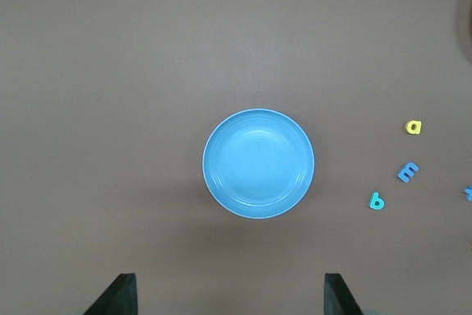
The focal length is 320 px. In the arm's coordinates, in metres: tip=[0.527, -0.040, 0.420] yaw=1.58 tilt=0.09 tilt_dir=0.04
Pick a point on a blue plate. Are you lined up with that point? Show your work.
Blue plate: pixel (259, 159)
Where the gripper would land: (245, 153)
Error right in the image: about 0.025 m
Error up in the image: about -0.012 m
Image right, in the arm's axes = (cos(yaw), sin(yaw)) = (cos(1.58), sin(1.58)) = (-0.009, 1.000)
Image up, in the arm's axes = (-sin(yaw), cos(yaw)) = (-1.000, -0.009)
Move = error right * image right + error up * image up = 0.025 * (-0.009, 1.000) + (-0.012) * (-1.000, -0.009) = (0.012, 0.025) m
Goal = tip + move = (0.527, -0.040) + (0.012, 0.025) = (0.539, -0.015) m
Distance to move = sqrt(0.012^2 + 0.025^2) = 0.028 m
Lined up (within 0.02 m)? 0.028 >= 0.02, so no
